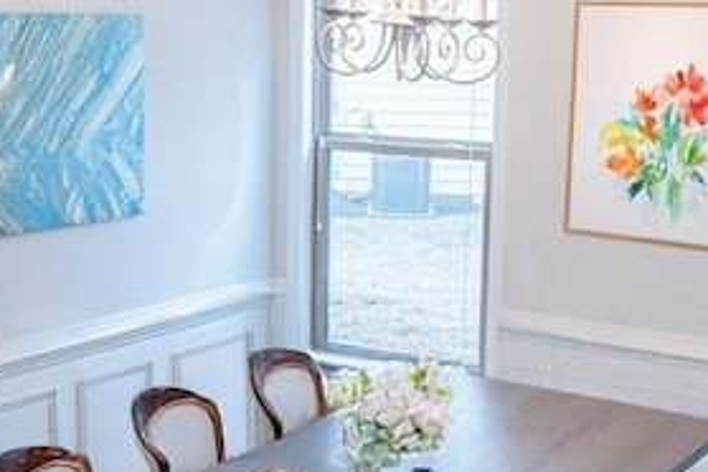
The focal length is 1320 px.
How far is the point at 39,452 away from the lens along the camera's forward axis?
3.40 meters

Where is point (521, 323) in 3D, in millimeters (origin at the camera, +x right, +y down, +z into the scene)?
(643, 336, 5106)

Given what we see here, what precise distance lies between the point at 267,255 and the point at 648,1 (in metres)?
1.95

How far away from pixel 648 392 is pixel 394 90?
161 cm

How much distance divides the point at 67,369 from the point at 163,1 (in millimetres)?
1416

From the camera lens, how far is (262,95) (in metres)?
5.56

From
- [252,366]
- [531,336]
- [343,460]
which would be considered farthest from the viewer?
[531,336]

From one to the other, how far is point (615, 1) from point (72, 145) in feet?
6.57

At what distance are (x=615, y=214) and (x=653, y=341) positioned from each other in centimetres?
48

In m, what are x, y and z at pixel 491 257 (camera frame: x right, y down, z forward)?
(0.54, 0.08, 5.20)

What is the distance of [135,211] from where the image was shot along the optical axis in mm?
4921

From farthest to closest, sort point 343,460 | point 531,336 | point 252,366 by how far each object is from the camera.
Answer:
point 531,336 > point 252,366 > point 343,460

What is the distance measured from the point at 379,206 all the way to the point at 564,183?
3.03 ft

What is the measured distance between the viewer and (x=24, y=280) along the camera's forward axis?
14.8 ft

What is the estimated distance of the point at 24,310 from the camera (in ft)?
14.8

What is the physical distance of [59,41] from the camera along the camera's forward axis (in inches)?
177

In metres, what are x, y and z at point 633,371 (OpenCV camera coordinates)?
(1.03, 0.50, 4.90)

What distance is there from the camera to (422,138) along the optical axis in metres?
5.44

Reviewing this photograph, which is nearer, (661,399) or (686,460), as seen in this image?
(686,460)

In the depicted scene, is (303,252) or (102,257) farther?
(303,252)

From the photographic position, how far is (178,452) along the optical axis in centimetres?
387

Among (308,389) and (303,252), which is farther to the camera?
(303,252)

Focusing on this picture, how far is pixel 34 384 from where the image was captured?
4569 mm
